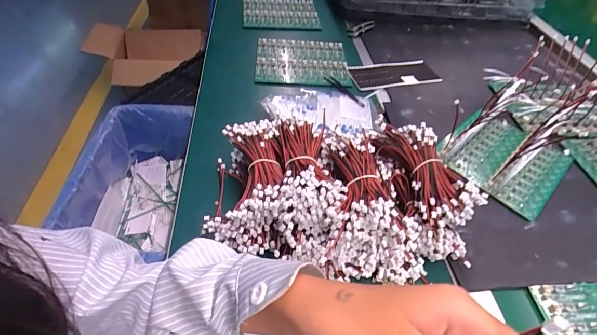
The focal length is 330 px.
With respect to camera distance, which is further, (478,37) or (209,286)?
(478,37)

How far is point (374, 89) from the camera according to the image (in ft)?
2.187

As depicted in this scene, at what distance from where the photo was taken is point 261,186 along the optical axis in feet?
1.247

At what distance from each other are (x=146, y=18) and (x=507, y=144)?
1693 mm

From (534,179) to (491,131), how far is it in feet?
0.369

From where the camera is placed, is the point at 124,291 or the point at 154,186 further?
the point at 154,186

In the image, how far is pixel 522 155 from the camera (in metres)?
0.486

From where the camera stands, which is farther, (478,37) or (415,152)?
(478,37)

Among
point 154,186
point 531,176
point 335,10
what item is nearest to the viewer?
point 531,176

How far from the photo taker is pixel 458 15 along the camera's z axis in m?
0.899

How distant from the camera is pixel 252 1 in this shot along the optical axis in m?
0.898

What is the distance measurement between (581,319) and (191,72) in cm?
128.4

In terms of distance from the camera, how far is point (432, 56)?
30.46 inches

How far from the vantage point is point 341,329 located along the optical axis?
5.98 inches

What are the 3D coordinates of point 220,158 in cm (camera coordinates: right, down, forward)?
(-11.9, -1.3, 49.9)

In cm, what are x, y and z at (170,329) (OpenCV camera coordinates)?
(-10.1, 12.8, 26.0)

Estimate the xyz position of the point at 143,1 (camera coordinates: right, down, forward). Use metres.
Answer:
(-0.746, -0.802, 1.584)

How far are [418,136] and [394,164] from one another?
0.052m

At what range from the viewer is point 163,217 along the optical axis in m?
0.770

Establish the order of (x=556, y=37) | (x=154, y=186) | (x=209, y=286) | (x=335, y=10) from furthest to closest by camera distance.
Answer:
(x=335, y=10), (x=154, y=186), (x=556, y=37), (x=209, y=286)

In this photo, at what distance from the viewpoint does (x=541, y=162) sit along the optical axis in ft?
1.793

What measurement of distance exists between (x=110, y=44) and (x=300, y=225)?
4.944 ft
